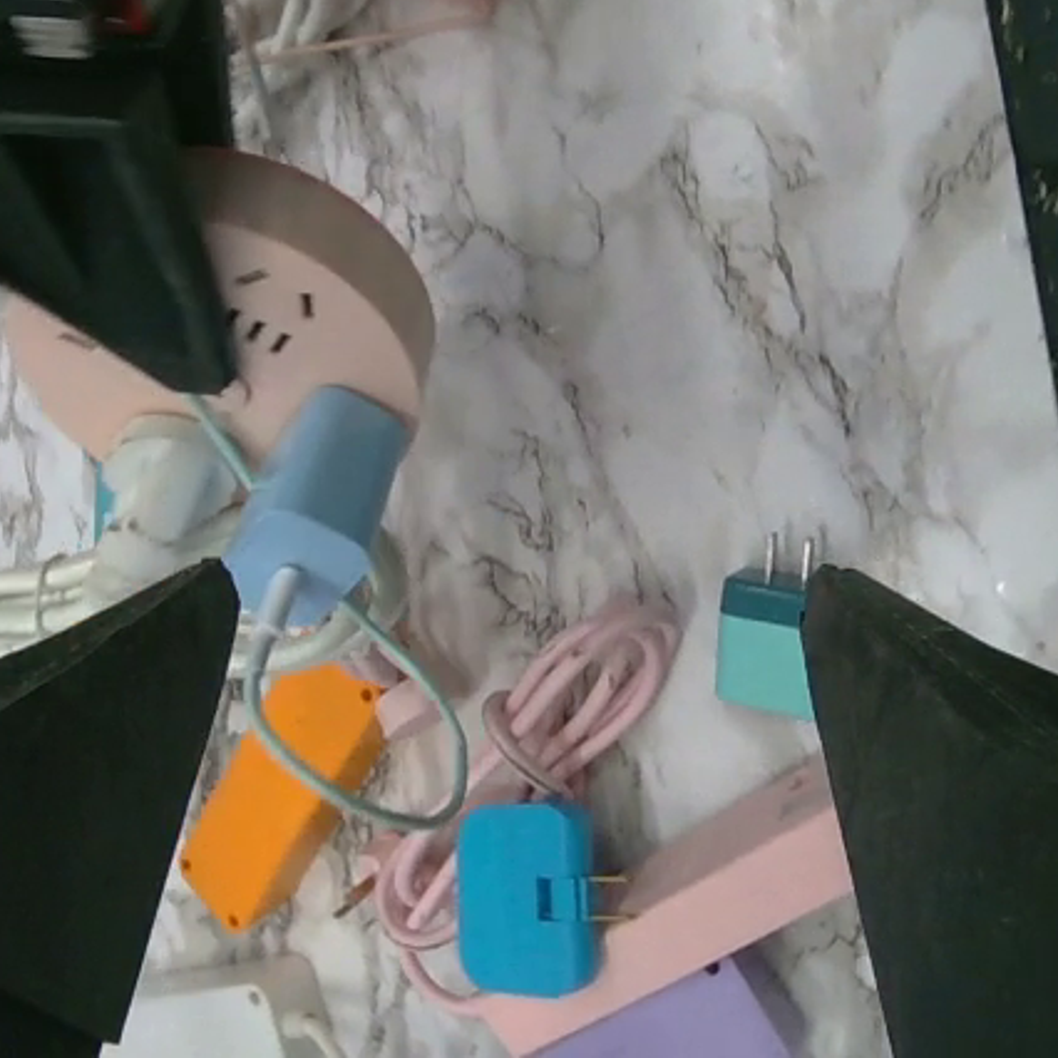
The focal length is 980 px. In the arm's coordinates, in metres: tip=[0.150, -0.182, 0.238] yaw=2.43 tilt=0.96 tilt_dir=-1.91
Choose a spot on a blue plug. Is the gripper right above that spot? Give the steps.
Blue plug: pixel (314, 512)
Spot straight below the gripper: (840, 521)
Error right in the image ≈ -0.074 m
Error up in the image ≈ 0.010 m
Image right, in the arm's axes = (cos(yaw), sin(yaw)) = (cos(2.43), sin(2.43)) = (-0.757, 0.653)
Image up, in the arm's axes = (-sin(yaw), cos(yaw)) = (-0.653, -0.757)
Move = error right · image right + error up · image up = -0.074 · (-0.757, 0.653) + 0.010 · (-0.653, -0.757) = (0.049, -0.056) m
Target = tip + move = (0.150, -0.182) + (0.049, -0.056) = (0.199, -0.238) m
Length of the move = √(0.049² + (-0.056)²) = 0.074 m
Lined up (within 0.02 m)? 0.074 ≥ 0.02, so no
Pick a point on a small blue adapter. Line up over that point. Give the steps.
Small blue adapter: pixel (527, 915)
Spot straight below the gripper: (840, 521)
Error right in the image ≈ -0.099 m
Error up in the image ≈ -0.139 m
Image right, in the arm's axes = (cos(yaw), sin(yaw)) = (cos(2.43), sin(2.43)) = (-0.757, 0.653)
Image up, in the arm's axes = (-sin(yaw), cos(yaw)) = (-0.653, -0.757)
Move = error right · image right + error up · image up = -0.099 · (-0.757, 0.653) + (-0.139) · (-0.653, -0.757) = (0.166, 0.041) m
Target = tip + move = (0.150, -0.182) + (0.166, 0.041) = (0.316, -0.141) m
Length of the move = √(0.166² + 0.041²) = 0.171 m
Lined up before moving (within 0.02 m)? 0.171 ≥ 0.02, so no
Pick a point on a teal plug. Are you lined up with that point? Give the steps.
Teal plug: pixel (761, 674)
Spot straight below the gripper: (840, 521)
Error right in the image ≈ -0.022 m
Error up in the image ≈ -0.052 m
Image right, in the arm's axes = (cos(yaw), sin(yaw)) = (cos(2.43), sin(2.43)) = (-0.757, 0.653)
Image up, in the arm's axes = (-sin(yaw), cos(yaw)) = (-0.653, -0.757)
Move = error right · image right + error up · image up = -0.022 · (-0.757, 0.653) + (-0.052) · (-0.653, -0.757) = (0.051, 0.025) m
Target = tip + move = (0.150, -0.182) + (0.051, 0.025) = (0.201, -0.157) m
Length of the move = √(0.051² + 0.025²) = 0.057 m
Lined up (within 0.02 m)? 0.057 ≥ 0.02, so no
